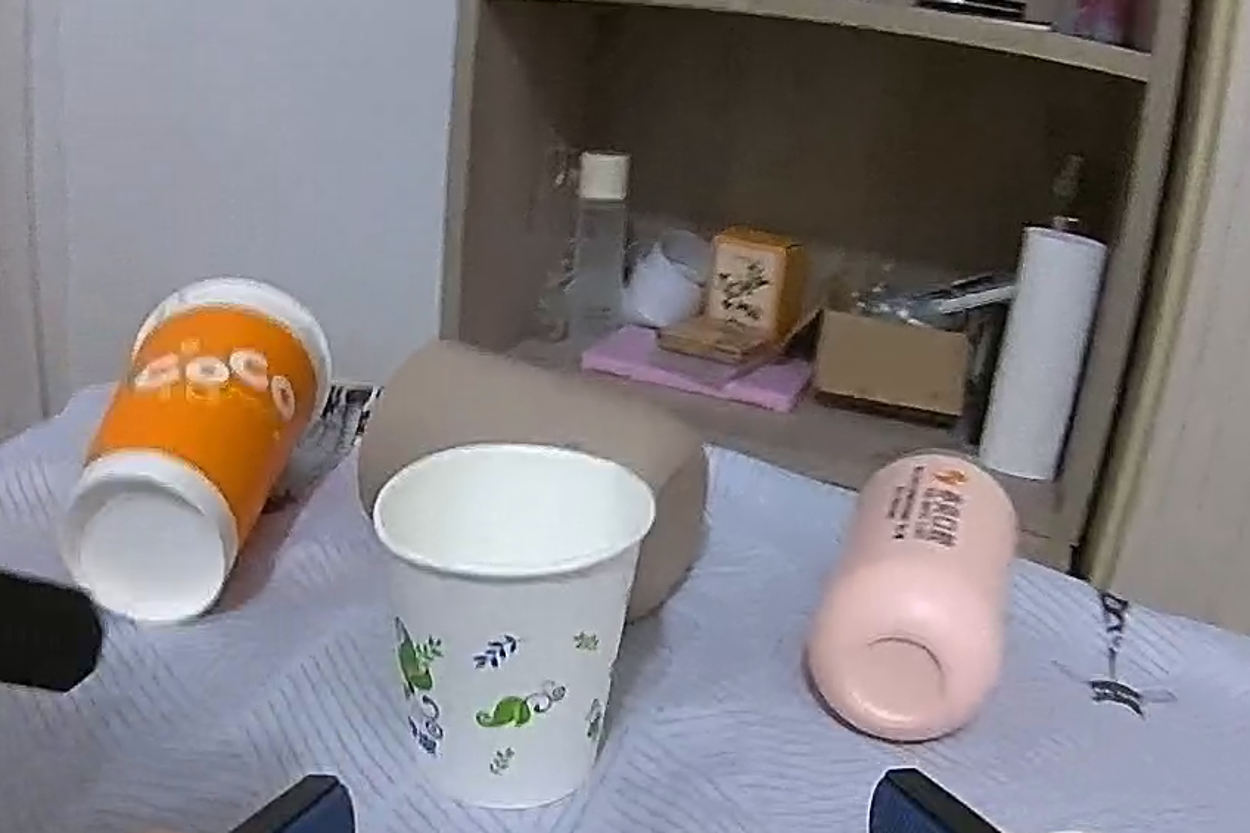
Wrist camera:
### Would choosing the pink bottle located at [911, 619] be an error if the request was for whichever of the pink bottle located at [911, 619] and the orange paper cup is further right in the image?
no

### To keep a tool well away from the pink bottle located at [911, 619], on which side of the orange paper cup should it wait, right or left in the image?
left

